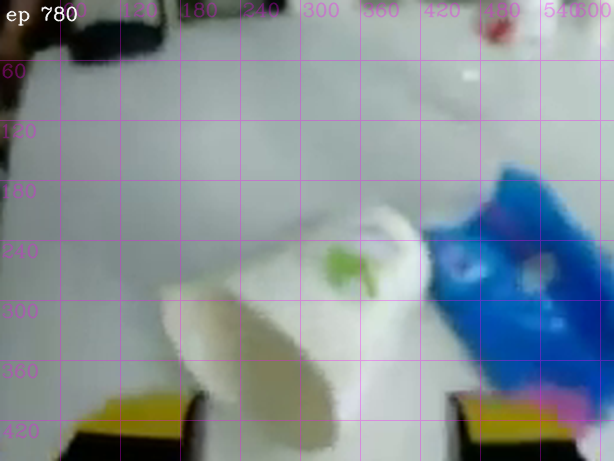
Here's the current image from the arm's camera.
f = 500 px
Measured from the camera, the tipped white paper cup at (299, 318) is 14.0cm away.
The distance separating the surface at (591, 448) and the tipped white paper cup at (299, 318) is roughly 13.2cm.
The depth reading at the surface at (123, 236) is 25.2cm.
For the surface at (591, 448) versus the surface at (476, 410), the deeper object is the surface at (591, 448).
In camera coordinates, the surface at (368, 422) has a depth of 17.8cm.
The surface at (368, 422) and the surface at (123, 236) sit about 15.6cm from each other.
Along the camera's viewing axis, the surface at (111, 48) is 43.7cm out.
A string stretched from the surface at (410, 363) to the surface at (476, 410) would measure 10.5cm.
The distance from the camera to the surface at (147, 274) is 23.2cm.
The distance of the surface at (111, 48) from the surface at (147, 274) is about 30.5cm.
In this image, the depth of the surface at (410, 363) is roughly 19.9cm.
